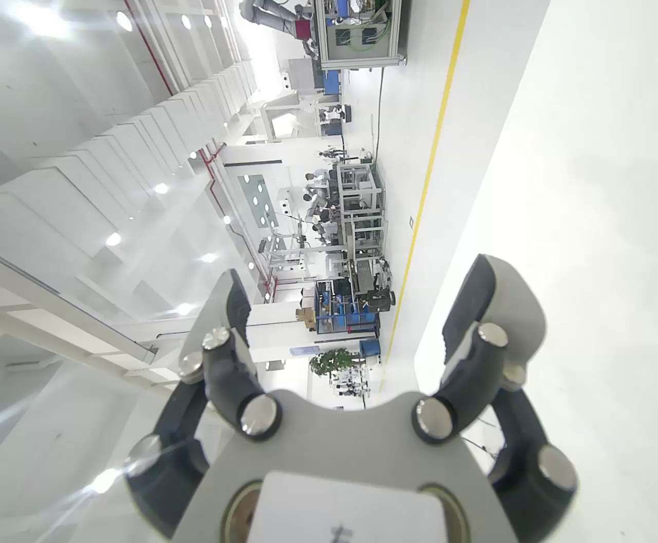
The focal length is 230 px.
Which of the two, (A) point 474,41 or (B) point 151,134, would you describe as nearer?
(A) point 474,41

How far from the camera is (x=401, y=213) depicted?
325.4 centimetres

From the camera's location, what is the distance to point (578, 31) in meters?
0.20

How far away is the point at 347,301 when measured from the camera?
17.882 feet

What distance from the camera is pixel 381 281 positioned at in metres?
4.71

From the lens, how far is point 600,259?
0.20 meters

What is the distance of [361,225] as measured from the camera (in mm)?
4524

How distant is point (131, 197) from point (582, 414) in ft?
16.61

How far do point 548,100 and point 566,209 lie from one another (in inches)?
4.46

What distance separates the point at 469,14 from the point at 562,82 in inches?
71.42

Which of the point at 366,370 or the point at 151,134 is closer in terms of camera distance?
the point at 151,134

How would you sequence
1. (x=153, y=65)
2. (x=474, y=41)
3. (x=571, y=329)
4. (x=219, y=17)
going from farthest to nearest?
1. (x=219, y=17)
2. (x=153, y=65)
3. (x=474, y=41)
4. (x=571, y=329)

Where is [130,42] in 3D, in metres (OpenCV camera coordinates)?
(-3.811, -3.688, 3.968)

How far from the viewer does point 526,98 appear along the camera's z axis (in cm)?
25.9

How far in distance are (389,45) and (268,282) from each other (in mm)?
6574

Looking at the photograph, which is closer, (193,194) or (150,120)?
(150,120)

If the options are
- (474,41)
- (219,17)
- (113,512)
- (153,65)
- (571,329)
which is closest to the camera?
(571,329)

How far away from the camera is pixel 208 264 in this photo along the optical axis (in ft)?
19.75

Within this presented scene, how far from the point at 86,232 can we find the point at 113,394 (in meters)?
3.09

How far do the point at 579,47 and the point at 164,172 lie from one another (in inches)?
213.19

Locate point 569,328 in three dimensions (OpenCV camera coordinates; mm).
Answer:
(226, 77, 235)

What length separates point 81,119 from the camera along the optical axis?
3.40 meters

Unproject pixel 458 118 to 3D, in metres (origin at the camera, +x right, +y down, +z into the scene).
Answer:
(0.782, -0.971, 1.632)
